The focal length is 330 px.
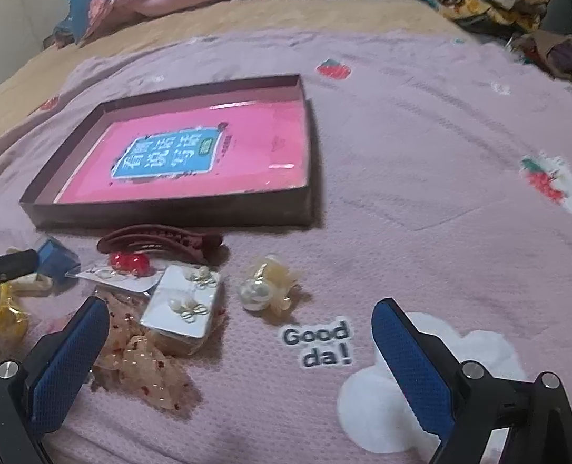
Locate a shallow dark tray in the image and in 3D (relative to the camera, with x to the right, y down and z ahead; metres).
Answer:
(299, 203), at (0.011, -0.022, 0.246)

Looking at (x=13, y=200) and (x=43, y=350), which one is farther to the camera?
(x=13, y=200)

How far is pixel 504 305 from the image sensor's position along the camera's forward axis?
0.20 meters

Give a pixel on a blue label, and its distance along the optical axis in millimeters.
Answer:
(186, 161), 332 millimeters

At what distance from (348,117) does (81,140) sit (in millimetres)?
353

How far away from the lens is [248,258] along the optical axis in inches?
9.69

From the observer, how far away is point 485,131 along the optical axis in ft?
1.06

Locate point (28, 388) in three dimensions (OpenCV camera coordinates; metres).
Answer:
(-0.063, 0.042, 0.055)

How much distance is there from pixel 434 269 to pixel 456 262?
0.068 feet

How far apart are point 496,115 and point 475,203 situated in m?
0.19

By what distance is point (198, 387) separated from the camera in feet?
0.59

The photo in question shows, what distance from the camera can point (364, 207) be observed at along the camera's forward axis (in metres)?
0.27

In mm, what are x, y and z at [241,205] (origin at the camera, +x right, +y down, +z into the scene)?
(-34, -20, 247)

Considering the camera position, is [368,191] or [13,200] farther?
[13,200]

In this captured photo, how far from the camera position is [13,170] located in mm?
372

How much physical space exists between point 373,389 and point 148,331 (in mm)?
144

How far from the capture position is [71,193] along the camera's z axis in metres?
0.32

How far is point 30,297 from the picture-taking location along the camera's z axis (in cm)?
22.8

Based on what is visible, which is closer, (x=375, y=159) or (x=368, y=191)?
(x=368, y=191)
